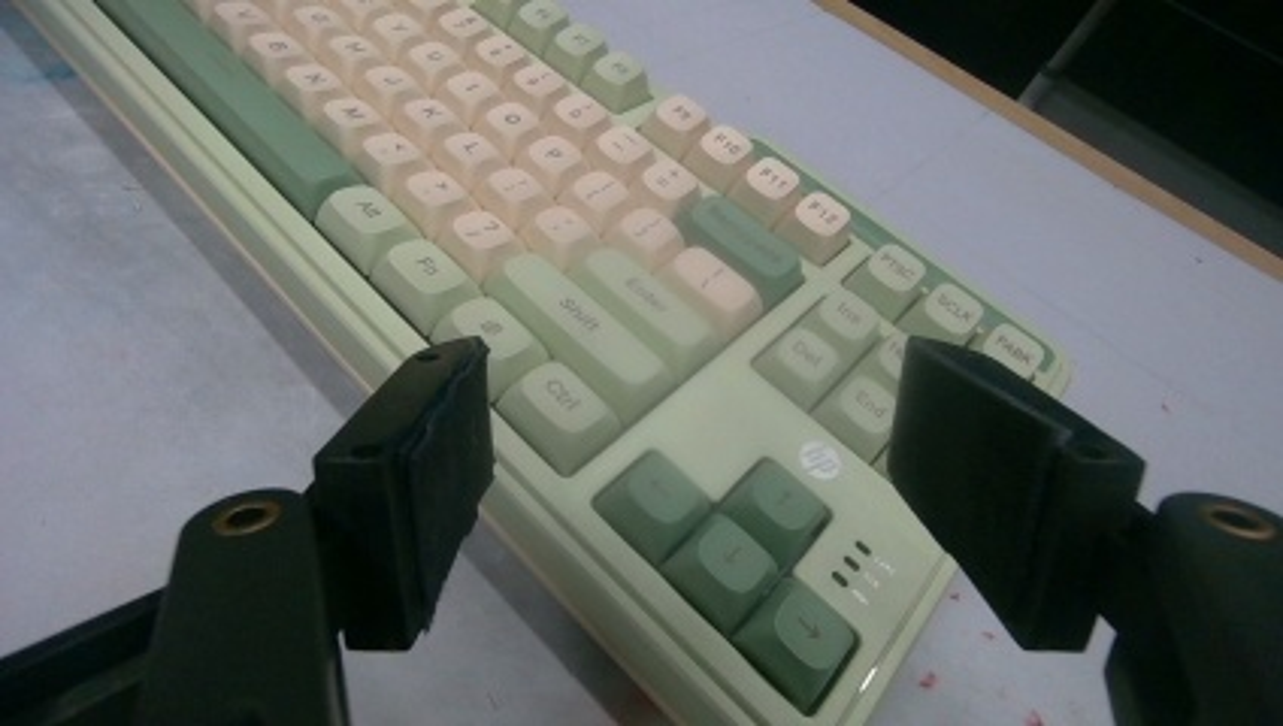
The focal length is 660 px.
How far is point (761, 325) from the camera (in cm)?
17.6
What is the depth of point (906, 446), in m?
0.098
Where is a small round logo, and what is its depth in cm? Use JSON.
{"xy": [818, 461], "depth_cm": 15.4}
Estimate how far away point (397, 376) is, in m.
0.085
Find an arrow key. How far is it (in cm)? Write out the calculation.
Location: (724, 561)
Edges: (689, 538), (756, 604)
Size in the image = sqrt((756 - 689)^2 + (604 - 538)^2) = 94 px
Real size: about 1.8 cm
Depth = focal length * real size / size in the image = 660 * 1.8 / 94 = 12.6 cm
